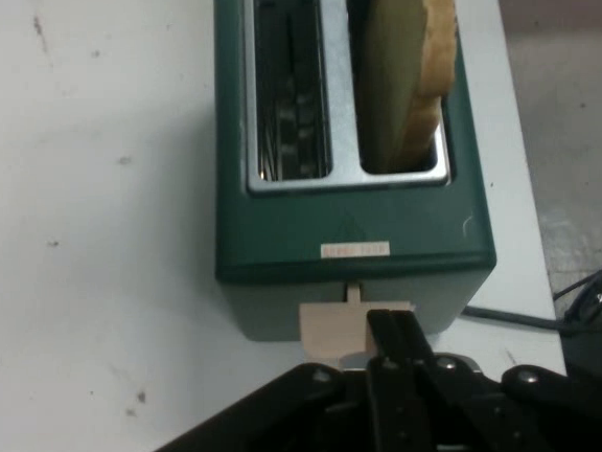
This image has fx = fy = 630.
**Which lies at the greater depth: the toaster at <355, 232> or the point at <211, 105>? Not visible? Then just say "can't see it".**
The farther one is the point at <211, 105>.

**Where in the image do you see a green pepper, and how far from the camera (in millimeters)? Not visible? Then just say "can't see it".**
can't see it

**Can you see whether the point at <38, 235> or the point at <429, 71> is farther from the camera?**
It's the point at <38, 235>.

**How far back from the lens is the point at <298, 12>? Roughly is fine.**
About 361mm.

